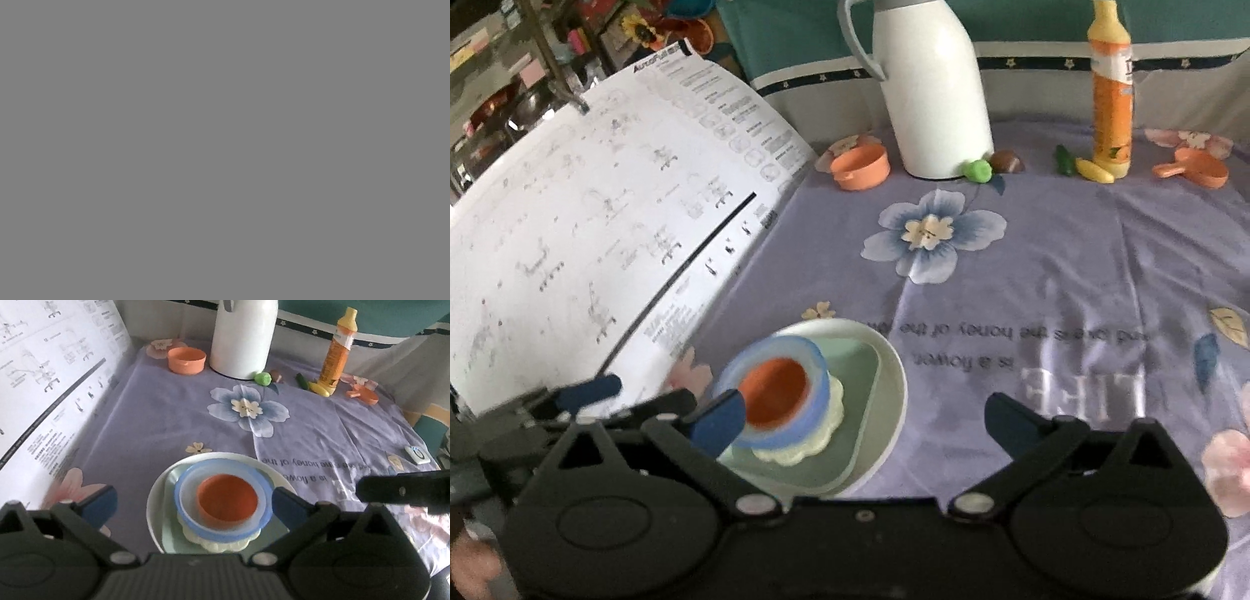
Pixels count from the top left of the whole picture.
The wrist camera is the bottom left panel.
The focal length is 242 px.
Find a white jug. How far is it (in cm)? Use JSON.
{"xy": [245, 318], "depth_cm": 48.4}
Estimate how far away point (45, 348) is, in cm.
36.5
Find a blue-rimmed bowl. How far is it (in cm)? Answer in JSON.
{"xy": [224, 533], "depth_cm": 20.6}
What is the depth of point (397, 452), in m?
0.405
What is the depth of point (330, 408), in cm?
51.2
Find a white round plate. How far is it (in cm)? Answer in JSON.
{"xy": [155, 507], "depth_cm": 26.5}
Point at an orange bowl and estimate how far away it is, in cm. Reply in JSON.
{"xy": [227, 502], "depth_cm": 25.7}
